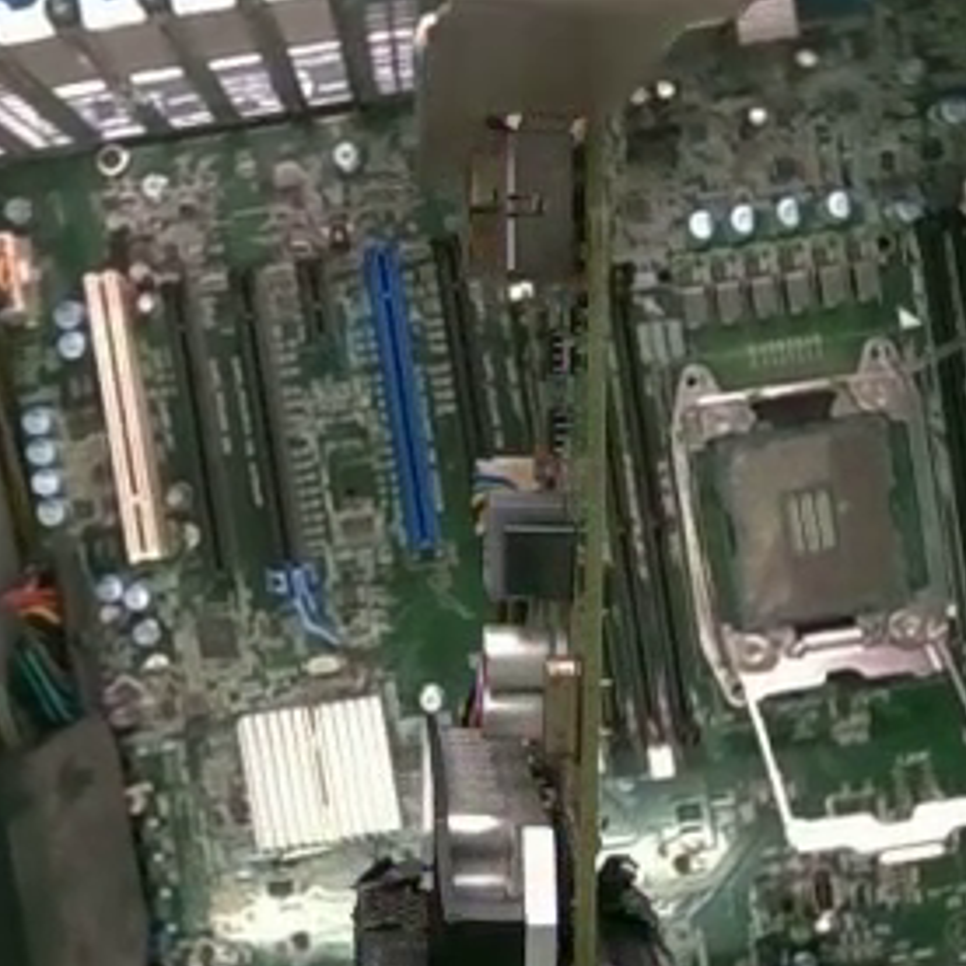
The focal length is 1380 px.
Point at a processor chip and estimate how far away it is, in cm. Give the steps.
Position in the image: (820, 561)
Edge pixels: (800, 431), (821, 623)
Span in the image = sqrt((821 - 800)**2 + (623 - 431)**2) = 193 px
True span ~ 5.8 cm
Distance from the camera = focal length * true span / span in the image = 1380 * 5.8 / 193 = 41.5 cm
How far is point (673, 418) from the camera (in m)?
0.414
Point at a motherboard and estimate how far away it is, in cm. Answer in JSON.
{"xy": [299, 425], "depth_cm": 41.6}
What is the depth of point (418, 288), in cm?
41.4
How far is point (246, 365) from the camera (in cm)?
40.8
